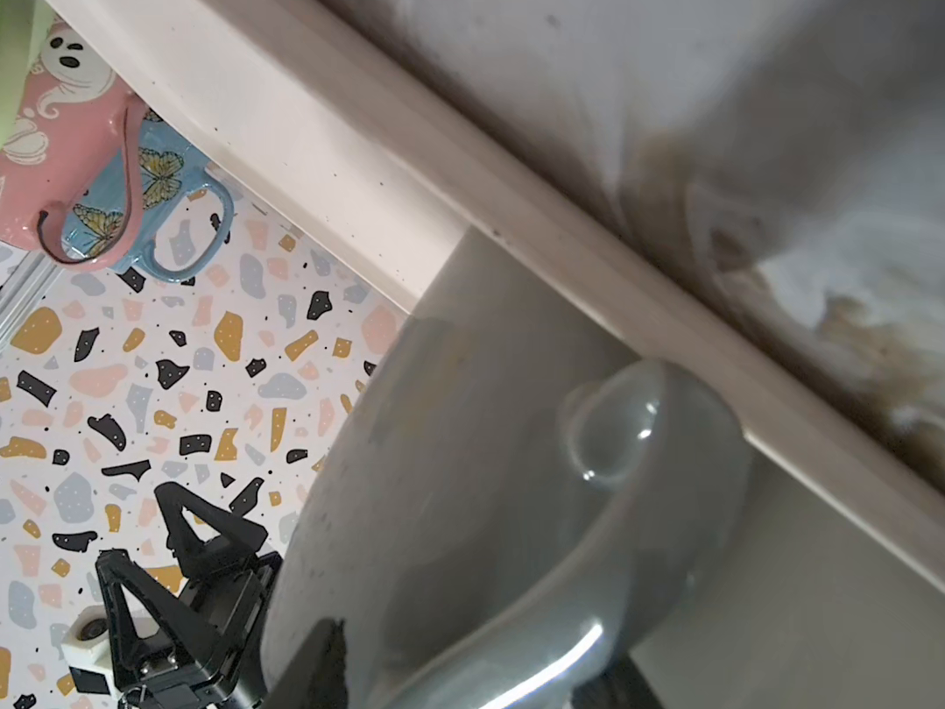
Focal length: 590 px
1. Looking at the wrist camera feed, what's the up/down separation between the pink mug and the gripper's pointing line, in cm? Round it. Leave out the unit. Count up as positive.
3
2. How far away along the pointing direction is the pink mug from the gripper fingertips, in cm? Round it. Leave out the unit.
27
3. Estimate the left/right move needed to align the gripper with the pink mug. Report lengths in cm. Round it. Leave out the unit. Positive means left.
20
